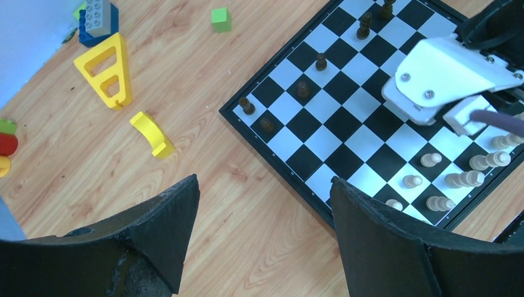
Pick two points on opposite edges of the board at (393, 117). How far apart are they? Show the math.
Real size ≈ 31.5 cm
Edge pixels: (304, 26), (477, 203)
Size in the image = sqrt((477 - 304)^2 + (203 - 26)^2) = 248 px
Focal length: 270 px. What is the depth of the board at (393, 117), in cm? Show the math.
Distance = focal length * real size / size in the image = 270 * 31.5 / 248 = 34.3 cm
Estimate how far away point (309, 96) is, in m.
0.365
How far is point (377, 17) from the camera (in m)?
0.367
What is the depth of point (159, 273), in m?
0.093
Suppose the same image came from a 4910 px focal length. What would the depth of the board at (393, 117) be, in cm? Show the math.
Distance = focal length * real size / size in the image = 4910 * 31.5 / 248 = 623.6 cm
